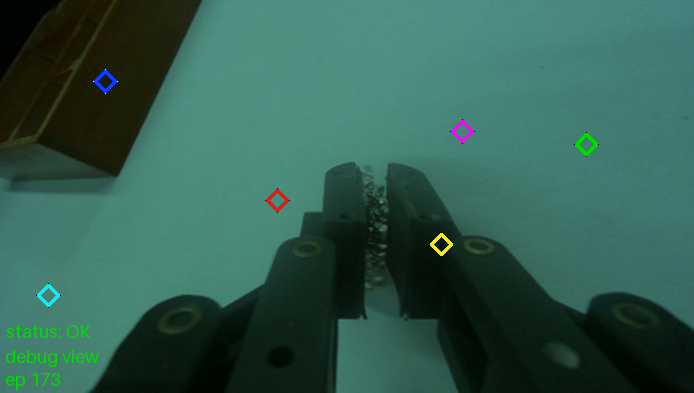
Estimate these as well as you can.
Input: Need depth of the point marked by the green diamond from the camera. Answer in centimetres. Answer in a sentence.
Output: The image puts the point marked by the green diamond at a depth of 10.2cm.
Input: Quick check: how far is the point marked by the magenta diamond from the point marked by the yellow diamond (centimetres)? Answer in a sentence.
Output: The point marked by the magenta diamond and the point marked by the yellow diamond sit about 6.0cm from each other.
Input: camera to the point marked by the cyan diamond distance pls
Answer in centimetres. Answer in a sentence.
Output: Along the camera's viewing axis, the point marked by the cyan diamond is 23.6cm out.
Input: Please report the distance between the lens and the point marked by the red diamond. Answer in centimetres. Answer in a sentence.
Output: The point marked by the red diamond has a depth from the camera of 15.8cm.
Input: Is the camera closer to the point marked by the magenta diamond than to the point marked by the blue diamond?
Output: yes
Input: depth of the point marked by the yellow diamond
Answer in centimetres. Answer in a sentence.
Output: Along the camera's viewing axis, the point marked by the yellow diamond is 7.9cm out.
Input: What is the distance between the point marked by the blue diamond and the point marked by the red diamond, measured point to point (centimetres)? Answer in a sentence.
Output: The Euclidean distance from the point marked by the blue diamond to the point marked by the red diamond measures 18.3cm.
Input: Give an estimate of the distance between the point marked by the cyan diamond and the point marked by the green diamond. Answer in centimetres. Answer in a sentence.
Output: From the point marked by the cyan diamond to the point marked by the green diamond it is 31.1cm.
